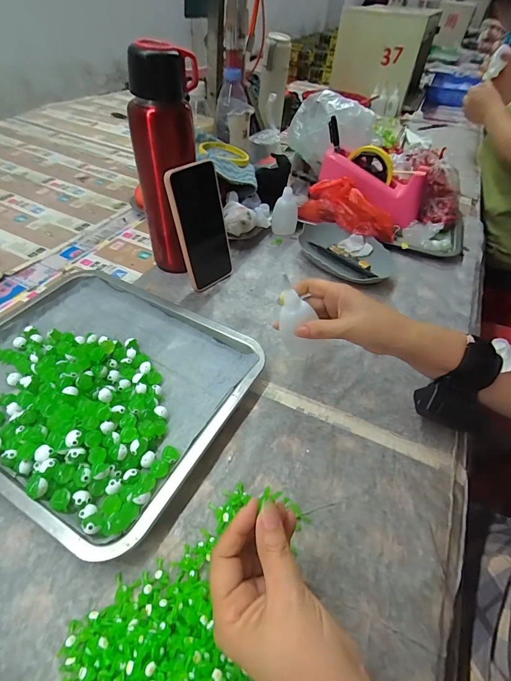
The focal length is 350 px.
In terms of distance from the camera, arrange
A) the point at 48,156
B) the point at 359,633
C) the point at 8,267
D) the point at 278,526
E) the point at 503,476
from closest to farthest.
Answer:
the point at 278,526
the point at 359,633
the point at 8,267
the point at 48,156
the point at 503,476

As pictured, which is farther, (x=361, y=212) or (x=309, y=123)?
(x=309, y=123)

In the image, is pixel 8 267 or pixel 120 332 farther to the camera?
pixel 8 267

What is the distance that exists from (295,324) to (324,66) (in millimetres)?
1616

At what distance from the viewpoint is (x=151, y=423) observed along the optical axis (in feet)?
1.092

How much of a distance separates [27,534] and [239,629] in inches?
7.94

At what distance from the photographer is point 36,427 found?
1.043 feet

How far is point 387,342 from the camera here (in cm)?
34.2

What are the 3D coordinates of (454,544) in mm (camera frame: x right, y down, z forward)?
(173, 178, 300)

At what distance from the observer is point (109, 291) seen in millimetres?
485

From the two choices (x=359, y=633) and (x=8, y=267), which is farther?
(x=8, y=267)

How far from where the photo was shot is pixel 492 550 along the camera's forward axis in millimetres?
370

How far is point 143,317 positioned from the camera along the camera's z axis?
0.459m

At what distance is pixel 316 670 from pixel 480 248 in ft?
2.176

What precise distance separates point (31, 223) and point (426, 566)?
0.732 metres

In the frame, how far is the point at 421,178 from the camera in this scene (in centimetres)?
60.3

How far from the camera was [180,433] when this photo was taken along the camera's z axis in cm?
35.2

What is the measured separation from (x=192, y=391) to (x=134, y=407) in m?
0.064

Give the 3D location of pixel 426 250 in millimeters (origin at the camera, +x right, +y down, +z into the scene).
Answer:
(287, -150, 578)

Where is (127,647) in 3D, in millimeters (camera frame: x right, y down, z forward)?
(-86, 206, 232)

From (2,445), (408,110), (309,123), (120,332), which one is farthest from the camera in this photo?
(408,110)

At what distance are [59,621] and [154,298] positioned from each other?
0.334 m

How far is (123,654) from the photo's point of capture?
22.9 centimetres
